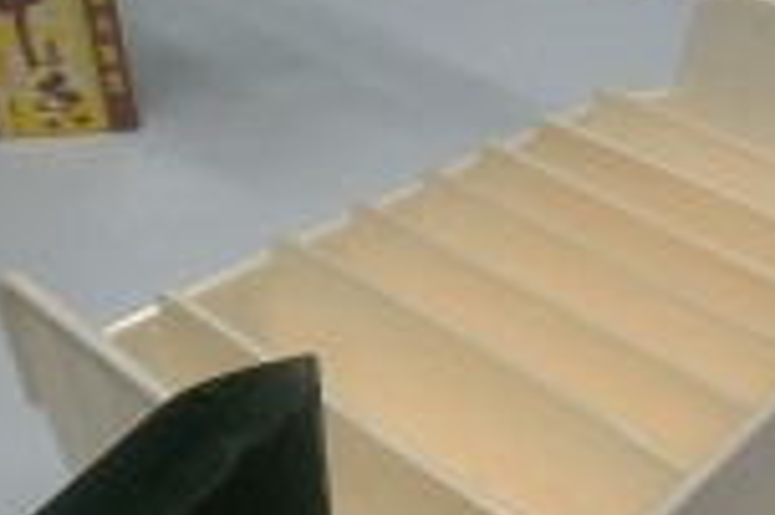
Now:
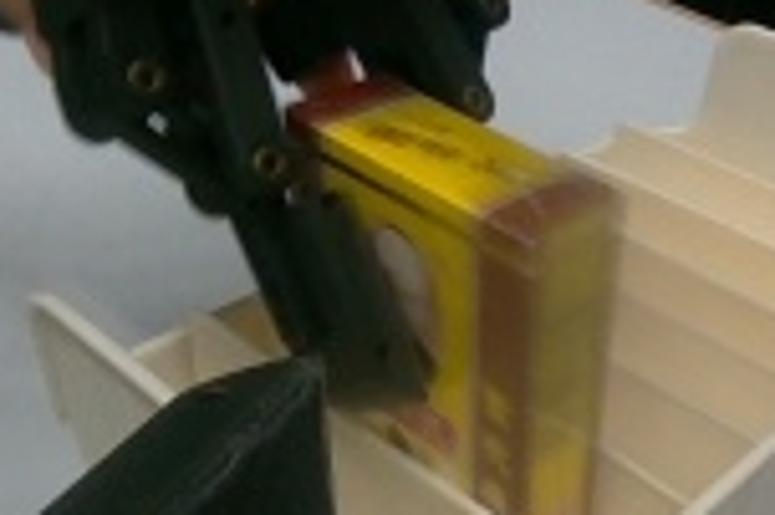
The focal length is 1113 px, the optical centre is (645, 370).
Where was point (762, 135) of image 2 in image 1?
[745, 96]
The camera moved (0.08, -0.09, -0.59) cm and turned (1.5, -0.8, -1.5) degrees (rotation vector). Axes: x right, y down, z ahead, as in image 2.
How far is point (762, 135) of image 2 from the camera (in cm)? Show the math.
Same point in image 1: (745, 96)
Lens distortion: small
Without the rotation = (745, 96) rotated by (-1.5, 0.8, 1.5) degrees = (767, 129)
Shift in y = 129 - 135 = -6 px, too small to triangulate
Depth ≈ 35.8 cm
